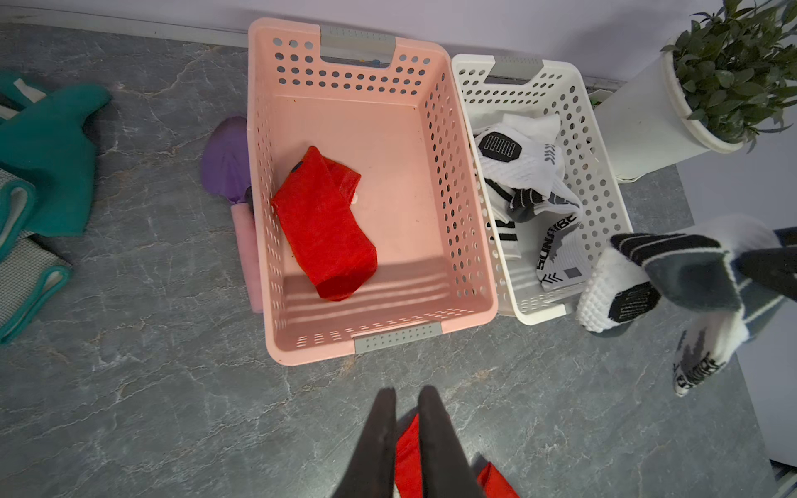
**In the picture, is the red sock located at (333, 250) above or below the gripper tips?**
Above.

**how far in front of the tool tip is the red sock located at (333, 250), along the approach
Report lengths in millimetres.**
Approximately 206 millimetres.

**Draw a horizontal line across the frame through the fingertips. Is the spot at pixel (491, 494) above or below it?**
Below.

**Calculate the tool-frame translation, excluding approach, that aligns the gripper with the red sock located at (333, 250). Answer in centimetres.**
Left by 7 centimetres / down by 5 centimetres.

